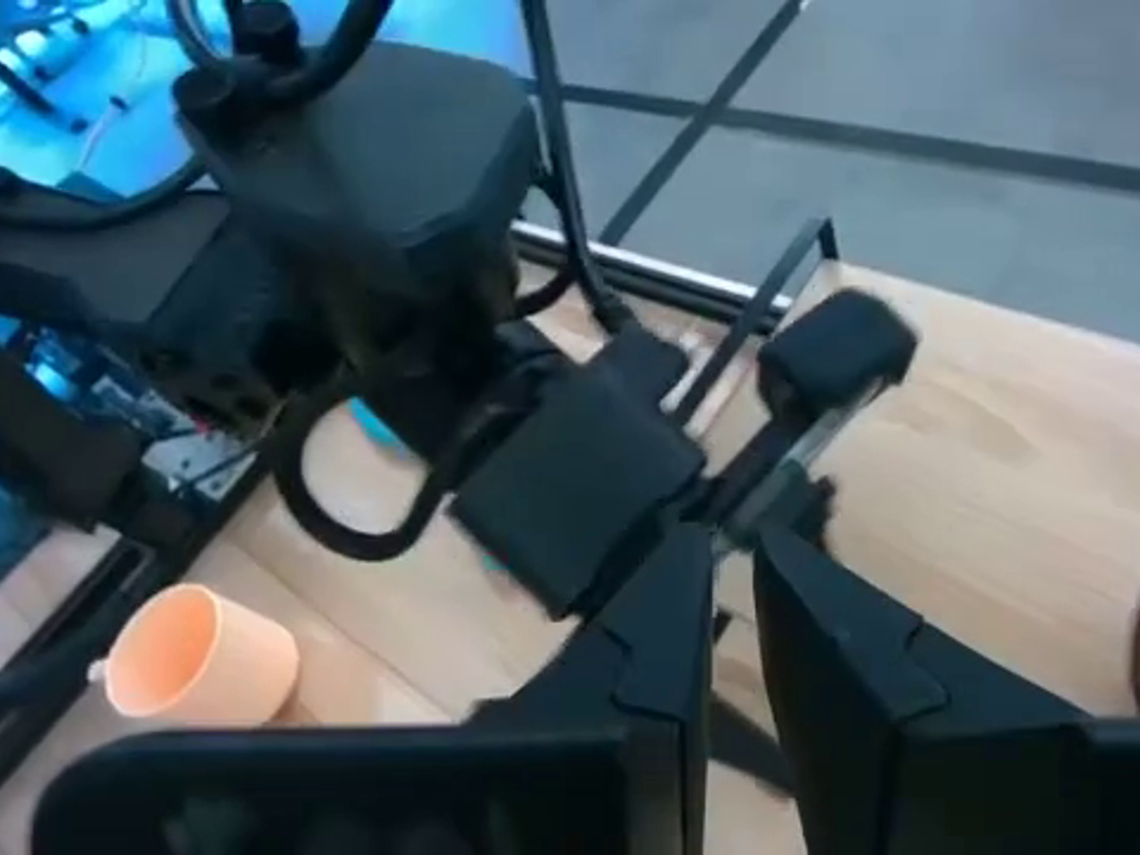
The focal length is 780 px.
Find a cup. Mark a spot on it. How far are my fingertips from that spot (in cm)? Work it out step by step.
Where the fingertips would meet: at (751, 558), depth ~ 10.9 cm
Cup: at (191, 632), depth ~ 52.9 cm
Ahead = object depth - fingertip depth = 52.9 - 10.9 = 42.0 cm
Right of the fingertips ~ -34.4 cm
Down from the fingertips ~ 12.4 cm
Distance = sqrt(ahead**2 + right**2 + down**2) = sqrt(42.0**2 + (-34.4)**2 + 12.4**2) = 55.7 cm
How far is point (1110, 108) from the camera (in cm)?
176.1
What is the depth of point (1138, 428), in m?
0.332
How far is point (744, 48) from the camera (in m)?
2.343
